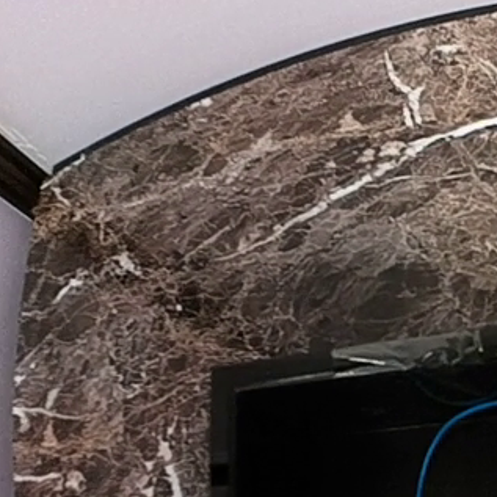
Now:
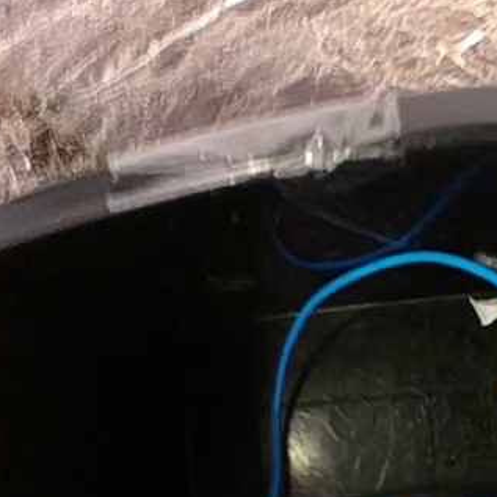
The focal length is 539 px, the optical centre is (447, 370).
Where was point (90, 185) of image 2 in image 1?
[317, 361]
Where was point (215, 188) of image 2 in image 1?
[394, 371]
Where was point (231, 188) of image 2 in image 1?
[402, 371]
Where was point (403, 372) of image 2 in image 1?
[472, 464]
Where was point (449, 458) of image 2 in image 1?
out of view
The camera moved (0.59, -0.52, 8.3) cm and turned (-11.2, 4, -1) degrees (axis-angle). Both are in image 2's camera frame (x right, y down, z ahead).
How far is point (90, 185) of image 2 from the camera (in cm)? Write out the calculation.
Match in image 1: (317, 361)
Lens distortion: too large to triangulate
Depth: about 6.6 cm
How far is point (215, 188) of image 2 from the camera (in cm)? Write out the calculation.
Match in image 1: (394, 371)
Lens distortion: too large to triangulate
Depth: about 6.5 cm
